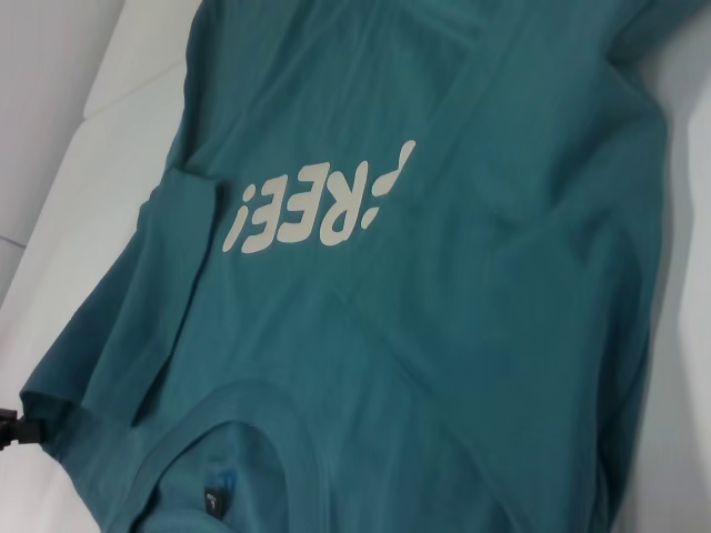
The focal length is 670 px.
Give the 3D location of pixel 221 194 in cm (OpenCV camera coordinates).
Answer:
(-10.4, -5.5, 50.0)

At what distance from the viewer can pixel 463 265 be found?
29.5 cm

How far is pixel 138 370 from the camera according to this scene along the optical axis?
467mm

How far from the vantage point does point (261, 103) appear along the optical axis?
503 millimetres

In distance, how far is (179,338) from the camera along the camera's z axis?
0.463 meters

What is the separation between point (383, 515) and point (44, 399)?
35.9 cm

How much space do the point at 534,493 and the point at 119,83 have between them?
2.498 feet

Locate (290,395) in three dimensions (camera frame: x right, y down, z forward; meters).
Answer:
(-0.037, 0.066, 0.351)

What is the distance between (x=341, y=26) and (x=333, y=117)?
7.8 cm

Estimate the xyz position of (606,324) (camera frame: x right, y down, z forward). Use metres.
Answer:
(0.085, 0.019, 0.237)

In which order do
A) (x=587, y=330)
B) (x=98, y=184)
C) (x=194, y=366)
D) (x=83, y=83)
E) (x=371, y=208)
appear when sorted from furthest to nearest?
(x=83, y=83) → (x=98, y=184) → (x=194, y=366) → (x=371, y=208) → (x=587, y=330)

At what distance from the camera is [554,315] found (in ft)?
0.827

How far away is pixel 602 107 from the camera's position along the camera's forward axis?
10.69 inches

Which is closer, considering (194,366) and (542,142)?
(542,142)

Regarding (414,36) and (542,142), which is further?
(414,36)

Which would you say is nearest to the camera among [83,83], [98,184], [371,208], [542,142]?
[542,142]

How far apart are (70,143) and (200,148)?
464mm

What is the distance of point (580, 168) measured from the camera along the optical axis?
0.883ft

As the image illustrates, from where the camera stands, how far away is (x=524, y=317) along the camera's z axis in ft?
0.859

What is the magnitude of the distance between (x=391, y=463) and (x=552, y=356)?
0.084 meters

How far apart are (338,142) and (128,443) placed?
0.794 ft

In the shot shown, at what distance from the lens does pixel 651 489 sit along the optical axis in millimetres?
212

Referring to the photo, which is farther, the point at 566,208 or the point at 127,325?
the point at 127,325
